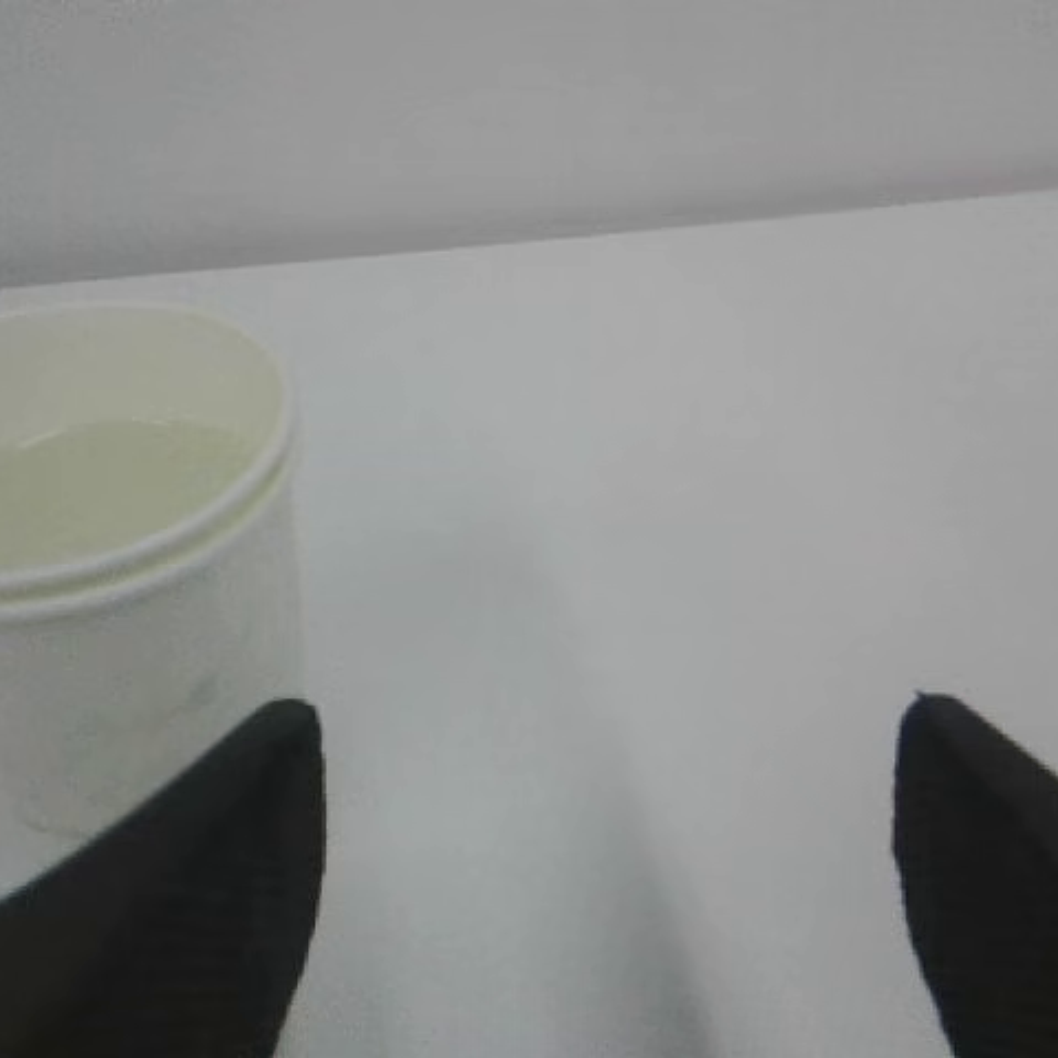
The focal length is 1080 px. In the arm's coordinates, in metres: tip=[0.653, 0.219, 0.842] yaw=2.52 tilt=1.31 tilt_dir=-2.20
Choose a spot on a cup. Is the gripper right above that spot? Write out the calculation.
Cup: pixel (95, 598)
Spot straight below the gripper: below the picture
Error right in the picture: about -0.069 m
Error up in the picture: about 0.031 m
Picture right, in the arm's axes = (cos(yaw), sin(yaw)) = (cos(2.52), sin(2.52)) = (-0.813, 0.582)
Picture up, in the arm's axes = (-sin(yaw), cos(yaw)) = (-0.582, -0.813)
Move = error right * picture right + error up * picture up = -0.069 * (-0.813, 0.582) + 0.031 * (-0.582, -0.813) = (0.038, -0.065) m
New position = tip + move = (0.653, 0.219) + (0.038, -0.065) = (0.691, 0.154) m
Distance to move = sqrt(0.038^2 + (-0.065)^2) = 0.075 m
Lined up (within 0.02 m)? 0.075 >= 0.02, so no
